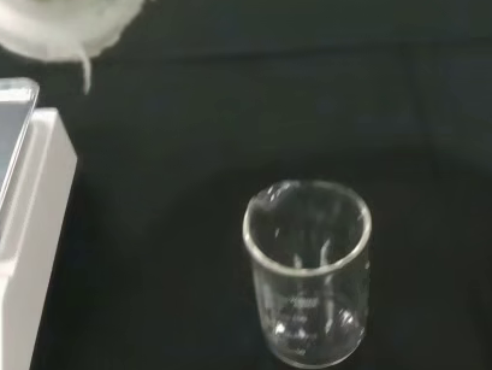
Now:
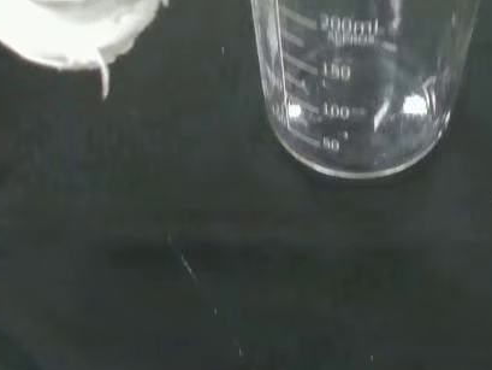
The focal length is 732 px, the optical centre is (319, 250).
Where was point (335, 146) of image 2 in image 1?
[303, 352]
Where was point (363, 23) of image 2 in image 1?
[311, 299]
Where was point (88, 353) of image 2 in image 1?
out of view
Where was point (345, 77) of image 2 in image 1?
[304, 320]
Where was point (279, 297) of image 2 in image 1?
out of view
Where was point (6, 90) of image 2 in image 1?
[116, 336]
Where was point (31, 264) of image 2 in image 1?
out of view
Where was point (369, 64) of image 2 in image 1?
[315, 314]
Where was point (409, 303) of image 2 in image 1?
out of view
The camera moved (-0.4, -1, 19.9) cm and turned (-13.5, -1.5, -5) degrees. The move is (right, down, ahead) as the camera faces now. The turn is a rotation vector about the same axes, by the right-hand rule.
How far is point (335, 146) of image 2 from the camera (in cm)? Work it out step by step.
Same point in image 1: (303, 352)
Lens distortion: small
Without the rotation = (303, 352) rotated by (13.5, 1.5, 5) degrees = (321, 178)
Shift in y = 178 - 146 = 32 px
Pixels from centre = 178 - 250 = -72 px
Depth = (focal length · move down - pixels from centre · move ahead) / shift = (732 · (-1) - (-72) · 19.9) / 32 = (-732 - (-1432.8)) / 32 = 700.8 / 32 = 21.9 cm
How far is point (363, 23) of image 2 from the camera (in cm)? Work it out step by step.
Same point in image 1: (311, 299)
Lens distortion: small
Without the rotation = (311, 299) rotated by (13.5, 1.5, 5) degrees = (334, 125)
Shift in y = 125 - 23 = 102 px
Pixels from centre = 125 - 250 = -125 px
Depth = (focal length · move down - pixels from centre · move ahead) / shift = (732 · (-1) - (-125) · 19.9) / 102 = (-732 - (-2487.5)) / 102 = 1755.5 / 102 = 17.2 cm
